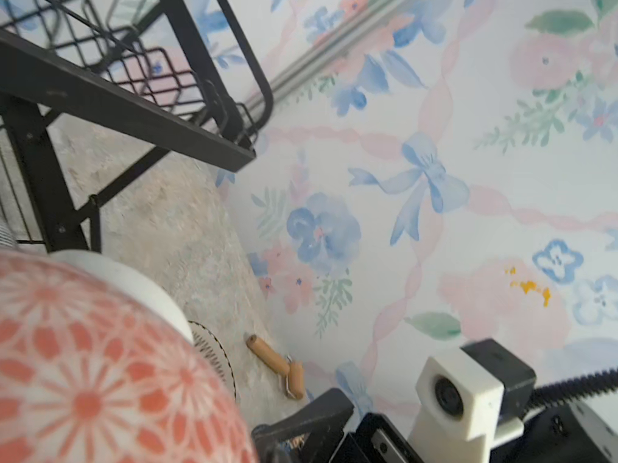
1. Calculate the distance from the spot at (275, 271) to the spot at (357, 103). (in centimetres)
~34.5 cm.
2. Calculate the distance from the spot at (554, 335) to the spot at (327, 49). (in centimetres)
~60.1 cm.
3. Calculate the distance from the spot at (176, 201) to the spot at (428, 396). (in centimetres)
~51.0 cm.
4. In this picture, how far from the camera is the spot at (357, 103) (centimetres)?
~80.1 cm.
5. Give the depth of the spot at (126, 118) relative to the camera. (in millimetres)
~158 mm.
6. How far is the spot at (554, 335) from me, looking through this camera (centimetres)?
~70.5 cm.
